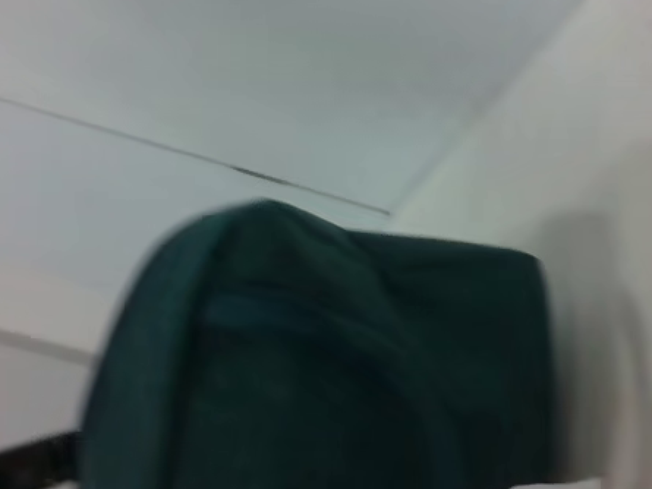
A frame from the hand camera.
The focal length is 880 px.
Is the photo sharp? No, the photo is blurry, with soft edges on the dark object.
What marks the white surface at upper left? A thin dark line
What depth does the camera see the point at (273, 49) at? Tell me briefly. Estimated at 0.638 meters.
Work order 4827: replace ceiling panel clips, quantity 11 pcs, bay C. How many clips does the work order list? The work order lists 11 pcs of ceiling panel clips.
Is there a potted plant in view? No, there is no potted plant in view.
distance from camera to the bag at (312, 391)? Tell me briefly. 0.333 meters, roughly.
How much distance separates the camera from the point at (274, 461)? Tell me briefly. The point at (274, 461) sits about 0.323 meters away.
